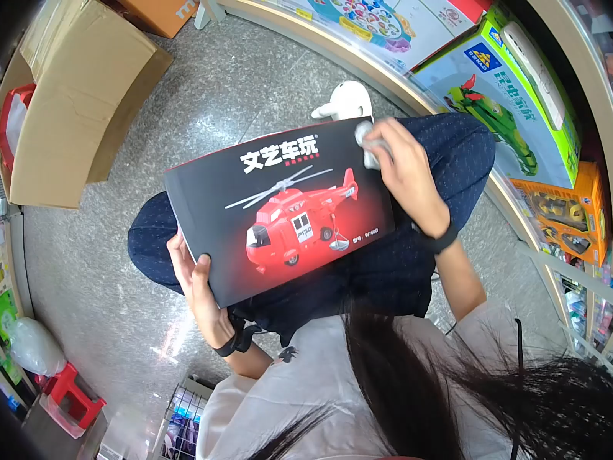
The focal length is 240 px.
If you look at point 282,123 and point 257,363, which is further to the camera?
point 282,123

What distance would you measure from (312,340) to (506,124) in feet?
1.513

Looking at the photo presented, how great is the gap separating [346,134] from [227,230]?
7.59 inches

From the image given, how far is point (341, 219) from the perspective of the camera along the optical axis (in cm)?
31.1

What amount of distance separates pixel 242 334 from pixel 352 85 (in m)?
0.466

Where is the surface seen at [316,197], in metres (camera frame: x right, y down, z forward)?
(0.013, -0.041, 0.293)

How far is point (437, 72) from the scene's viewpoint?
274mm

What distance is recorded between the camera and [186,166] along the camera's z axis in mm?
226

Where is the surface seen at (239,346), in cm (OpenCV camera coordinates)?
(-9.9, 16.8, 30.1)

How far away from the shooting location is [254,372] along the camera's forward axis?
1.067ft

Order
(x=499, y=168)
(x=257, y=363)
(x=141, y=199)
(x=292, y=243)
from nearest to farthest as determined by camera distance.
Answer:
(x=292, y=243) < (x=257, y=363) < (x=499, y=168) < (x=141, y=199)

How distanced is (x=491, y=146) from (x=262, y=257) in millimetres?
389

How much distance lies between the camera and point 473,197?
0.318 meters

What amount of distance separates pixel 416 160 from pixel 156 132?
22.72 inches

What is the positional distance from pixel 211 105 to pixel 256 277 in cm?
42.3

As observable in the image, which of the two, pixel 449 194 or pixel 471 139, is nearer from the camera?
pixel 471 139

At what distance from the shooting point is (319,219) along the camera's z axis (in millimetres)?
300

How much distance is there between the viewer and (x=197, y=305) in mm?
256

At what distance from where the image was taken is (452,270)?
277mm

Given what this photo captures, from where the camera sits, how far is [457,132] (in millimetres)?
290

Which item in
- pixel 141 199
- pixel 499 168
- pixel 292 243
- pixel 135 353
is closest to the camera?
pixel 292 243

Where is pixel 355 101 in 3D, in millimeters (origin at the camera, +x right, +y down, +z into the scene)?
(88, -239, 385)

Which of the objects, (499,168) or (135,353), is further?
(135,353)
